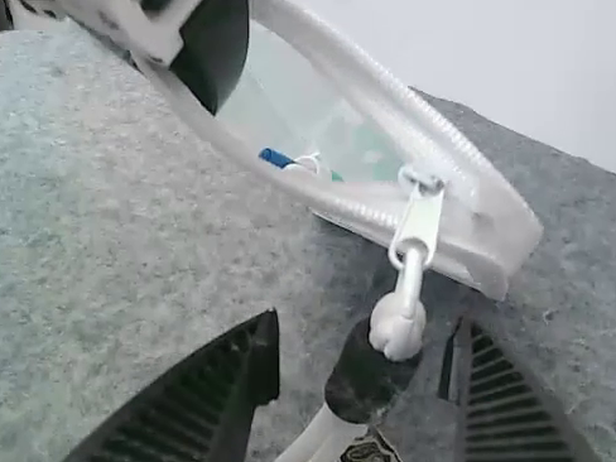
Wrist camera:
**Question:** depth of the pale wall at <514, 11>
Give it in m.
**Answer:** ~0.415 m

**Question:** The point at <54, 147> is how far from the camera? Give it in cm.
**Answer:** ~40.4 cm

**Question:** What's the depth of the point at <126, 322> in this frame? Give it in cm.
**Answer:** ~28.0 cm

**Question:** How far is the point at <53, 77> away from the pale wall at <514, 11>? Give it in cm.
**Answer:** ~37.5 cm

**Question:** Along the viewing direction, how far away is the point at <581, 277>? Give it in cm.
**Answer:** ~32.3 cm

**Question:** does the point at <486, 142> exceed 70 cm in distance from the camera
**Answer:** No

